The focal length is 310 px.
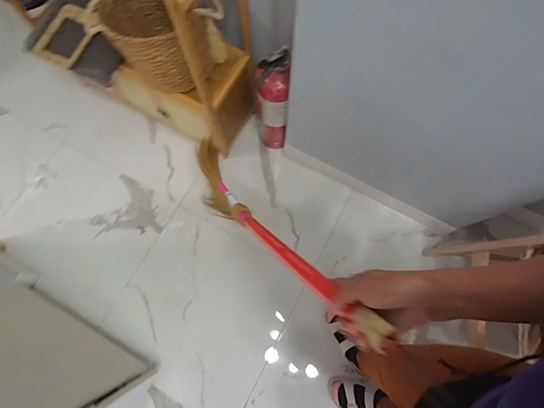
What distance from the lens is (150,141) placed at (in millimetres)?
1341

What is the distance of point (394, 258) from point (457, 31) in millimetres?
906

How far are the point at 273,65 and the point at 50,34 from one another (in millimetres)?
791

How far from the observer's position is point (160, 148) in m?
1.333

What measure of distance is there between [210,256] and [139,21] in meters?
0.861

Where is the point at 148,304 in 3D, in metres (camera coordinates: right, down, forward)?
(-0.456, 0.371, 1.154)

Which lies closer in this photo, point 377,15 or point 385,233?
point 377,15

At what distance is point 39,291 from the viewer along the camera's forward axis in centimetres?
111.0

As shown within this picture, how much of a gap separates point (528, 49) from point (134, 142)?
1.310m

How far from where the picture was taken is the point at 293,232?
4.076ft

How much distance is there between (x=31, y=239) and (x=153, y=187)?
1.625 ft

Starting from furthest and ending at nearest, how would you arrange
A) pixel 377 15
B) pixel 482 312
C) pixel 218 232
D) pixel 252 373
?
pixel 218 232 → pixel 252 373 → pixel 377 15 → pixel 482 312

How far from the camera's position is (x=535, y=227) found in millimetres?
1178

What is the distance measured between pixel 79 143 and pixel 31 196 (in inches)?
13.85

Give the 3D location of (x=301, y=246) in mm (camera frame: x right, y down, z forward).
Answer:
(117, 167, 1224)

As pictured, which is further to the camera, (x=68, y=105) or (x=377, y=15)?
(x=68, y=105)

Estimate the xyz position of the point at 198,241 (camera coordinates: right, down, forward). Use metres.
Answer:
(-0.290, 0.146, 1.230)

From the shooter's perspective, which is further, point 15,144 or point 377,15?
point 15,144

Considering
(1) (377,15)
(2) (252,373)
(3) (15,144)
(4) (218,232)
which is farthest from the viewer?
(3) (15,144)

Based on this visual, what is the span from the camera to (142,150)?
1.335 meters

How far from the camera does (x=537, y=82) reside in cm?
49.1

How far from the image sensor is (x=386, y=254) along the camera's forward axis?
4.083 feet

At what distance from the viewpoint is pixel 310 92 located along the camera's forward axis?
2.881ft
